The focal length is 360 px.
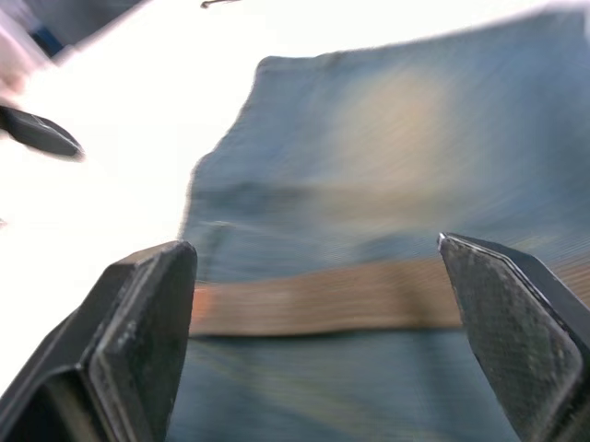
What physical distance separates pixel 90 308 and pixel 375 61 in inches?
12.37

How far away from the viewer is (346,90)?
0.30m

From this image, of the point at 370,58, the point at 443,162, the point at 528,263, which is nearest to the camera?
the point at 528,263

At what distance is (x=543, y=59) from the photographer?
252mm

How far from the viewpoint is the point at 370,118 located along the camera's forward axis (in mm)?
274

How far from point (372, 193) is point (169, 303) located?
0.556 ft

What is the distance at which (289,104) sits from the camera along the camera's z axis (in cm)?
31.3

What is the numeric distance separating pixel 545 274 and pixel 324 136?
22.0cm

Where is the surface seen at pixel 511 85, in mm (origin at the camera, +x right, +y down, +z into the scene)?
(153, -93, 248)

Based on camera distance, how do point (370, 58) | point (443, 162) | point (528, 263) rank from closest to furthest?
point (528, 263) < point (443, 162) < point (370, 58)

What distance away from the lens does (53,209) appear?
342mm

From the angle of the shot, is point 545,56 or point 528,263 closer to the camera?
point 528,263

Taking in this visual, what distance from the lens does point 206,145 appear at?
32.1 cm

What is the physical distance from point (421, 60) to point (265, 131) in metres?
0.14

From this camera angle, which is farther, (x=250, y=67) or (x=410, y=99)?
(x=250, y=67)

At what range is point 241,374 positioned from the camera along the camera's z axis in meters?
0.16

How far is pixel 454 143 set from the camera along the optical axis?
0.23 m

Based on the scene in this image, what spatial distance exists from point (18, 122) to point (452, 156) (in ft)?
1.02

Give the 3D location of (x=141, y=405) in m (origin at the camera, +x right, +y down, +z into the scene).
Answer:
(-0.027, 0.033, 0.062)

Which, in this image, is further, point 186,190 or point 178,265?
point 186,190

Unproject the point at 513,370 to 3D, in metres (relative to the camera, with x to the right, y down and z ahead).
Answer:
(0.043, 0.030, 0.068)

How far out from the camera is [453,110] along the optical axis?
252 mm

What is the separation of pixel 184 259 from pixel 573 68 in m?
0.29
